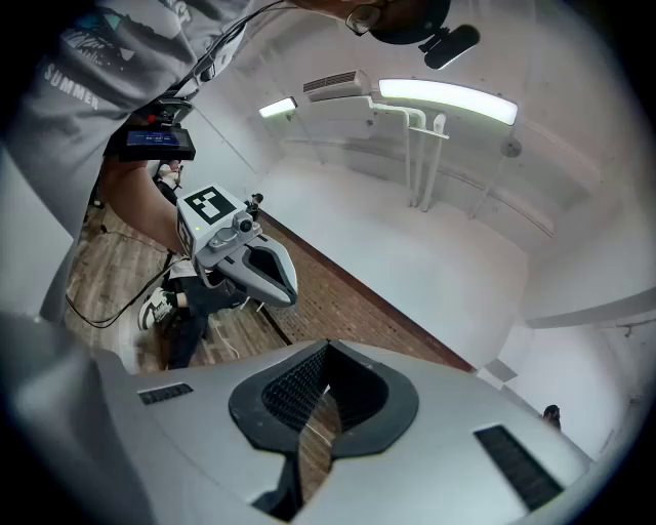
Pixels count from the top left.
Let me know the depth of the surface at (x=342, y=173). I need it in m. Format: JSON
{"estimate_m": 2.63}
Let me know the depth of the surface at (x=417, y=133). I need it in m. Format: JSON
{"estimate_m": 1.10}
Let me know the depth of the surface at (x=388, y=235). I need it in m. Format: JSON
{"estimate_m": 1.93}
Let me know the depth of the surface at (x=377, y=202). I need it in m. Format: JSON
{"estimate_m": 2.16}
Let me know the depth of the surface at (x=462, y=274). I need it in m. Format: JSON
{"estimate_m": 1.44}
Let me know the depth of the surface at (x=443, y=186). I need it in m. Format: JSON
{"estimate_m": 1.61}
